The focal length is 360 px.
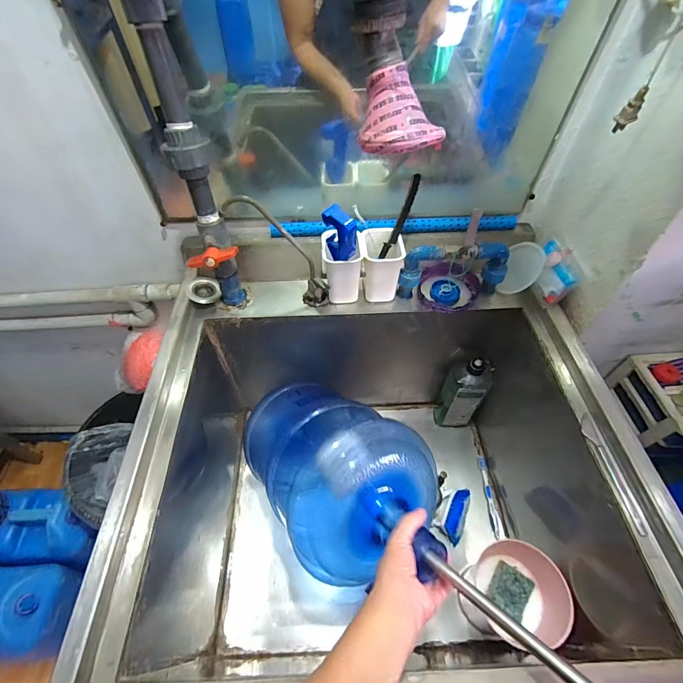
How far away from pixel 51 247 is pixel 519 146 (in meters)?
1.026

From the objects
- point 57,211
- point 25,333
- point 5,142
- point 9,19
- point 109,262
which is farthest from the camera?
point 25,333

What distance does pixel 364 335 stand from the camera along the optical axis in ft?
3.791

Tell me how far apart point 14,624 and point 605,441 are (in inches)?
46.29

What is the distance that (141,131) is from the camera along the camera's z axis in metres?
0.580

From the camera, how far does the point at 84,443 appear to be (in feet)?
2.888

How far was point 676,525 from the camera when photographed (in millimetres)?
441

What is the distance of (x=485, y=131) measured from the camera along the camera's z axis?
1.360m

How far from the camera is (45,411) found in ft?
3.992

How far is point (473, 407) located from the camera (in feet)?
2.841

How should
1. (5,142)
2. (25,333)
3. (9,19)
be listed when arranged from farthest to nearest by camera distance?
(25,333)
(5,142)
(9,19)

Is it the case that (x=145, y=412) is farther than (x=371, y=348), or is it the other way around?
(x=371, y=348)

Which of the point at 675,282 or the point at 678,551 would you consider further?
the point at 675,282

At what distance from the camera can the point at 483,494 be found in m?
0.847

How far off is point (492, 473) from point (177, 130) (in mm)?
929

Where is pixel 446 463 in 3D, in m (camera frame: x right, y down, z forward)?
(0.261, 0.306, 0.909)

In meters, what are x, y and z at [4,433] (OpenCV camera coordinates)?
(-1.165, 0.318, 1.229)

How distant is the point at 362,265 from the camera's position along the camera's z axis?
647 millimetres

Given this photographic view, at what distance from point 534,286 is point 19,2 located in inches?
34.72

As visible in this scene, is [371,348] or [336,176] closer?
[336,176]

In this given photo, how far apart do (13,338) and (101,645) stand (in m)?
0.952

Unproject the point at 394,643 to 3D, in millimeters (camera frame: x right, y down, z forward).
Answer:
(49, 277, 333)

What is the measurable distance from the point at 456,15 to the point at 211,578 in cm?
228.3
